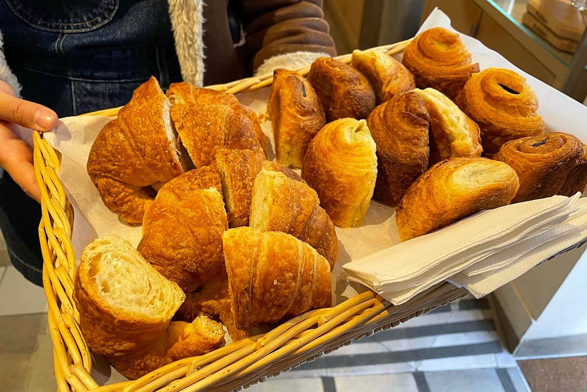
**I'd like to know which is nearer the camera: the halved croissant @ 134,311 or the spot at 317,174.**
The halved croissant @ 134,311

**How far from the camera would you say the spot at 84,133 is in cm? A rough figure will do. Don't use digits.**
Fifty-seven centimetres

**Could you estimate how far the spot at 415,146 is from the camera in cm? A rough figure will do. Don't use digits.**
Fifty-four centimetres

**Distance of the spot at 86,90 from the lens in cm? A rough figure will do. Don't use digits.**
Sixty-four centimetres

